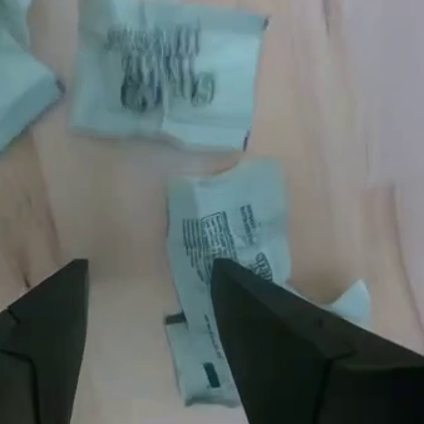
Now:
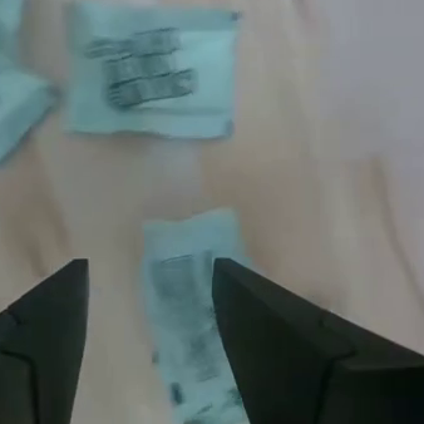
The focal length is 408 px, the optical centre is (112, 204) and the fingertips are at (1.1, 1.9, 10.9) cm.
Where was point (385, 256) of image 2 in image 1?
[392, 287]
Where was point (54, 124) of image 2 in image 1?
[58, 121]
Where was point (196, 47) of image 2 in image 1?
[221, 51]
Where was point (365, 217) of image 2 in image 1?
[376, 245]
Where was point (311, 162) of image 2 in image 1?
[327, 183]
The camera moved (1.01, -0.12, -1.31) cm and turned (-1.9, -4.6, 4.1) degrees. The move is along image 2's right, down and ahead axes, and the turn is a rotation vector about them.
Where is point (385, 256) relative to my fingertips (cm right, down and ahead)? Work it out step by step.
Same point in image 1: (392, 287)
Lens distortion: small
With the camera's turn undone = (392, 287) rotated by (1.9, 4.6, -4.1) degrees = (446, 255)
Parallax in x = 446 − 385 = 61 px
Pixels from centre = 446 − 112 = 334 px
Depth = (focal length × move right − pixels from centre × move ahead) ÷ parallax = (408 × 1.01 − 334 × (-1.31)) ÷ 61 = (412.08 − (-437.54)) ÷ 61 = 849.62 ÷ 61 = 13.9 cm
Right of the camera = (x − centre x) × depth ÷ focal length = (385 − 112) × 13.9 ÷ 408 = 9.3 cm
Down from the camera = (y − centre y) × depth ÷ focal length = (256 − 204) × 13.9 ÷ 408 = 1.8 cm
Offset = (right, down, depth) − fingertips = (9.3, 1.8, 13.9) − (1.1, 1.9, 10.9) = (8.2, -0.1, 3.0) cm
If I closed now, would that point be between the fingertips? no
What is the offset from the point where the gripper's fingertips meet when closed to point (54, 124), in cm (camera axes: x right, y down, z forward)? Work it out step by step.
Same point in image 1: (58, 121)
Lens distortion: small
With the camera's turn undone = (58, 121) rotated by (1.9, 4.6, -4.1) degrees = (85, 110)
Parallax in x = 85 − 54 = 31 px
Pixels from centre = 85 − 112 = -27 px
Depth = (focal length × move right − pixels from centre × move ahead) ÷ parallax = (408 × 1.01 − (-27) × (-1.31)) ÷ 31 = (412.08 − 35.37) ÷ 31 = 376.71 ÷ 31 = 12.2 cm
Right of the camera = (x − centre x) × depth ÷ focal length = (54 − 112) × 12.2 ÷ 408 = -1.7 cm
Down from the camera = (y − centre y) × depth ÷ focal length = (124 − 204) × 12.2 ÷ 408 = -2.4 cm
Offset = (right, down, depth) − fingertips = (-1.7, -2.4, 12.2) − (1.1, 1.9, 10.9) = (-2.8, -4.3, 1.3) cm
If I closed now, would that point be between the fingertips? no
